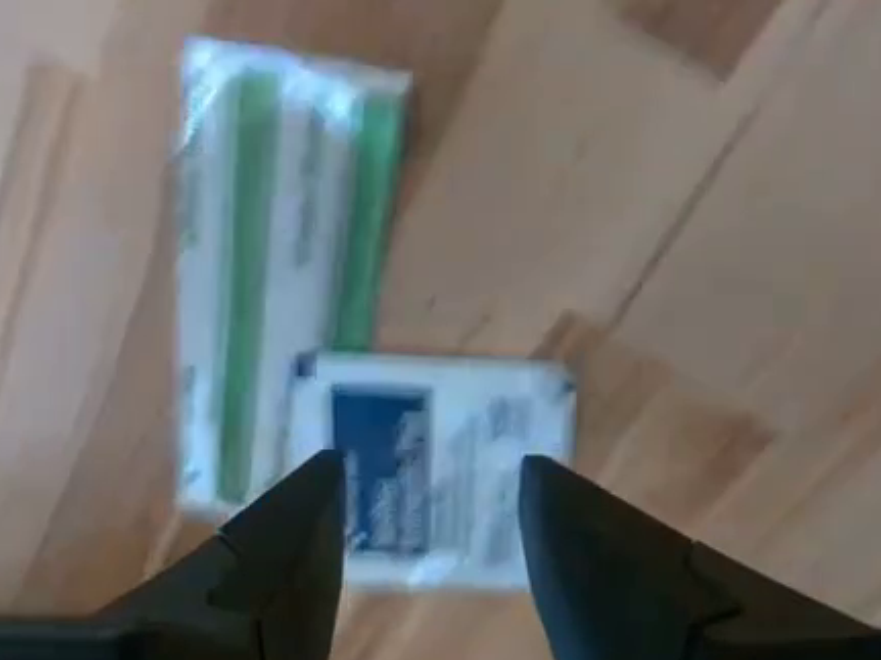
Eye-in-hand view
### If this photo were rotated 180 degrees, would the green-striped strip at x=272, y=244 end up left of centre?
No.

### If the photo is flipped horizontally, on which side of the green-striped strip at x=272, y=244 would the white square packet at x=438, y=460 appear: left or right?
Left.

### Going from the top of the image toward the bottom, which do you get to later: the green-striped strip at x=272, y=244 or the white square packet at x=438, y=460?
The white square packet.

